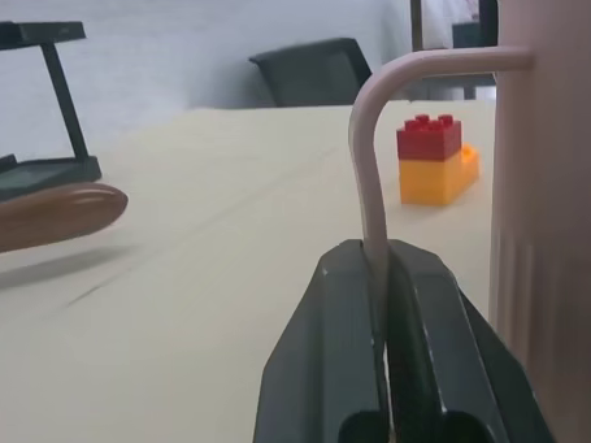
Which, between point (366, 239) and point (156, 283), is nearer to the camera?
point (366, 239)

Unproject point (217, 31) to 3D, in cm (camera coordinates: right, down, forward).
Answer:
(-12.8, -31.6, 86.5)

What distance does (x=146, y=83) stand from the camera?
2.568 feet

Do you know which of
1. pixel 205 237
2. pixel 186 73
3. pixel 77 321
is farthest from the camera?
pixel 186 73

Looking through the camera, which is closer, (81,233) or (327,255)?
(327,255)

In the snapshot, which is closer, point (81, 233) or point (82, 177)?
point (81, 233)

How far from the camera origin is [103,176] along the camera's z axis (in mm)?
543

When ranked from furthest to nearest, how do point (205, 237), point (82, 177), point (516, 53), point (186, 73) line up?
point (186, 73) → point (82, 177) → point (205, 237) → point (516, 53)

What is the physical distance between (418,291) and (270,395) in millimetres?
26

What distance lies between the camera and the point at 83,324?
0.823 feet

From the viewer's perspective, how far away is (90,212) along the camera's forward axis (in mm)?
311

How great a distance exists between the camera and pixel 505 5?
9.1 centimetres

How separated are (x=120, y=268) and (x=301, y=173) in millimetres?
190

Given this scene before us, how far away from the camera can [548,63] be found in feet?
0.264

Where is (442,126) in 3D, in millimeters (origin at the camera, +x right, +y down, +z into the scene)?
(93, -60, 320)

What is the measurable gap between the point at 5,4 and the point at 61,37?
8.65 inches

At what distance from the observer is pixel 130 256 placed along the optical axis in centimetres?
32.2

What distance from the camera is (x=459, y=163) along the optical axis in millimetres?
337

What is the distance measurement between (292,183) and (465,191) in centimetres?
14.1

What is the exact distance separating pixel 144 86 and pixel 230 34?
0.632 feet

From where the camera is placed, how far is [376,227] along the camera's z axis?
0.086m

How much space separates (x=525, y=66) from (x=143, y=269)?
25.8cm

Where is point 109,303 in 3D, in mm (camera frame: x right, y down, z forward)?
(-94, 42, 268)
